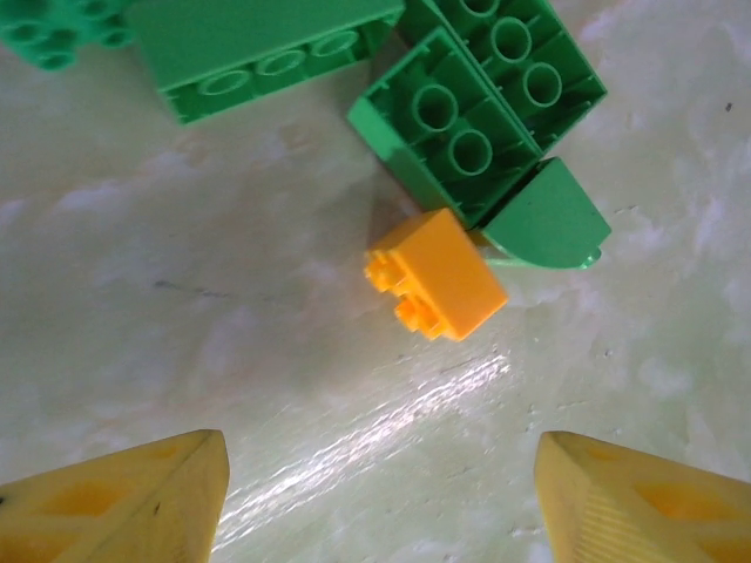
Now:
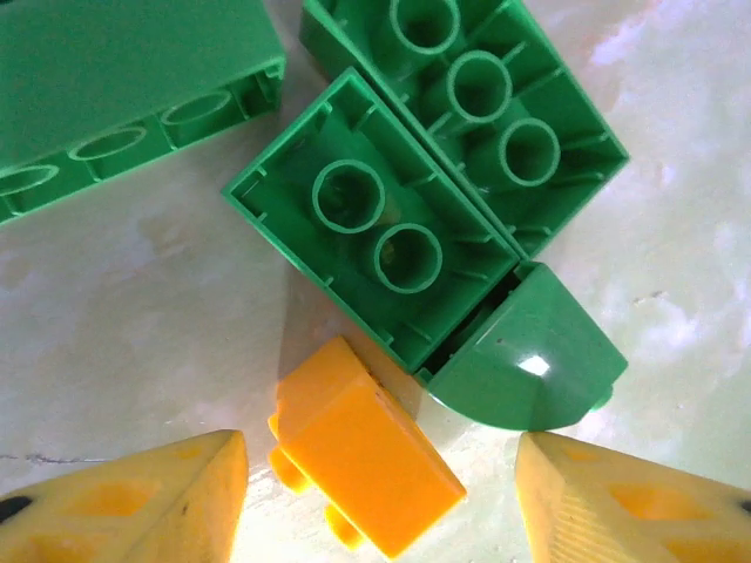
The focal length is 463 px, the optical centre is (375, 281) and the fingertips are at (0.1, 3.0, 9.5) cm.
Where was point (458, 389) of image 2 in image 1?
[503, 231]
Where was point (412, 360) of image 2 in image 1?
[472, 218]
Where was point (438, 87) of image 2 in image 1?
[483, 40]
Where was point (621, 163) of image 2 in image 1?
[602, 96]
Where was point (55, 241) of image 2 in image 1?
[224, 137]
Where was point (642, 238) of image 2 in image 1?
[620, 165]
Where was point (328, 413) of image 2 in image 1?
[423, 231]
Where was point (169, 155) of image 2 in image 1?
[301, 83]
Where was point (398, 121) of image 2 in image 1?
[467, 61]
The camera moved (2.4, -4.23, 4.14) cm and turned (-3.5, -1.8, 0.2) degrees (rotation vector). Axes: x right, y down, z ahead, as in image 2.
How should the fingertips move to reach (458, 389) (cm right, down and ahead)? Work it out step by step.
In image 1: (503, 231)
Lens distortion: small
With the camera's turn undone = (503, 231) rotated by (3.5, 1.8, -0.2) degrees = (520, 201)
Shift in y = 201 − 389 = -188 px
Pixels from centre = 201 − 281 = -80 px
Depth = (focal length × move down − pixels from centre × move ahead) / shift = (463 × (-4.23) − (-80) × 4.14) / (-188) = (-1958.49 − (-331.2)) / (-188) = -1627.29 / (-188) = 8.7 cm
Right of the camera = (x − centre x) × depth / focal length = (458 − 375) × 8.7 / 463 = 1.6 cm
Down from the camera = (y − centre y) × depth / focal length = (389 − 281) × 8.7 / 463 = 2.0 cm
Offset = (right, down, depth) − fingertips = (1.6, 2.0, 8.7) − (0.1, 3.0, 9.5) = (1.5, -1.0, -0.8) cm
Would closing now pinch that exact spot? maybe
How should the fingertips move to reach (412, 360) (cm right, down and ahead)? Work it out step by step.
In image 1: (472, 218)
Lens distortion: small
With the camera's turn undone = (472, 218) rotated by (3.5, 1.8, -0.2) degrees = (488, 188)
Shift in y = 188 − 360 = -172 px
Pixels from centre = 188 − 281 = -93 px
Depth = (focal length × move down − pixels from centre × move ahead) / shift = (463 × (-4.23) − (-93) × 4.14) / (-172) = (-1958.49 − (-385.02)) / (-172) = -1573.47 / (-172) = 9.1 cm
Right of the camera = (x − centre x) × depth / focal length = (412 − 375) × 9.1 / 463 = 0.7 cm
Down from the camera = (y − centre y) × depth / focal length = (360 − 281) × 9.1 / 463 = 1.6 cm
Offset = (right, down, depth) − fingertips = (0.7, 1.6, 9.1) − (0.1, 3.0, 9.5) = (0.6, -1.4, -0.4) cm
Would closing now pinch that exact spot? maybe
